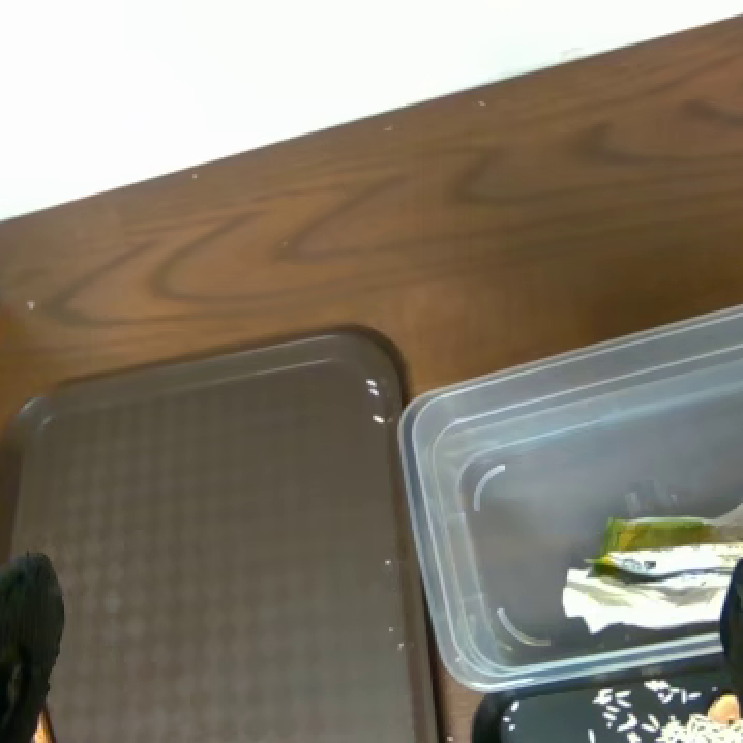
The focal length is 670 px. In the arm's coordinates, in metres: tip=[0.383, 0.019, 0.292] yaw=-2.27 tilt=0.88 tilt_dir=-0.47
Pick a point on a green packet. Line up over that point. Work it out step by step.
Green packet: at (652, 530)
Going straight down, the gripper lands at: (531, 654)
Offset right in the picture ≈ 0.067 m
Offset up in the picture ≈ 0.057 m
Picture right, in the arm's axes = (cos(yaw), sin(yaw)) = (cos(-2.27), sin(-2.27)) = (-0.644, -0.765)
Picture up, in the arm's axes = (-sin(yaw), cos(yaw)) = (0.765, -0.644)
Move = offset right × picture right + offset up × picture up = 0.067 × (-0.644, -0.765) + 0.057 × (0.765, -0.644) = (0.000, -0.088) m
Goal = tip + move = (0.383, 0.019) + (0.000, -0.088) = (0.383, -0.069) m
Length of the move = √(0.000² + (-0.088)²) = 0.088 m
Lined up to begin with (within 0.02 m)? 0.088 ≥ 0.02, so no
